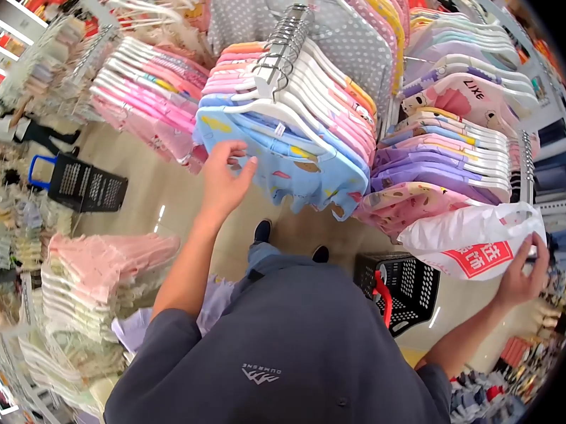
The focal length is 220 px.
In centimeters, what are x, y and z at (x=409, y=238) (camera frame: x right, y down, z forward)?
(31.9, 6.6, 47.5)

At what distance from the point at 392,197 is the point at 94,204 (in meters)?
1.71

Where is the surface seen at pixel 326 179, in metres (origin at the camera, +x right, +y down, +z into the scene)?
(0.104, -0.077, 0.504)

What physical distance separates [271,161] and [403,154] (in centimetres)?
32.4

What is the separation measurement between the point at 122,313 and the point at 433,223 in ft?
3.40

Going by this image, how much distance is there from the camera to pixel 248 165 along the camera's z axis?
35.9 centimetres

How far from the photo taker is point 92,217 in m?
1.38

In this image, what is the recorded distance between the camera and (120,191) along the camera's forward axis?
1370 millimetres

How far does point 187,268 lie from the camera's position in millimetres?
315

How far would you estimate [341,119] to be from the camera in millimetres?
392

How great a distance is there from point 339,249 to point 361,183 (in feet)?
3.42

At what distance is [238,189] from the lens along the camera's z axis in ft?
1.12

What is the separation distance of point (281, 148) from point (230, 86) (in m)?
0.17

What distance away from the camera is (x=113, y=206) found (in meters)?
1.34

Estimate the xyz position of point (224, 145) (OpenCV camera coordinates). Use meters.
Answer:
(-0.093, -0.108, 0.333)

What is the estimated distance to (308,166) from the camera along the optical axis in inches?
18.43

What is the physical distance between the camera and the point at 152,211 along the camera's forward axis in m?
1.49
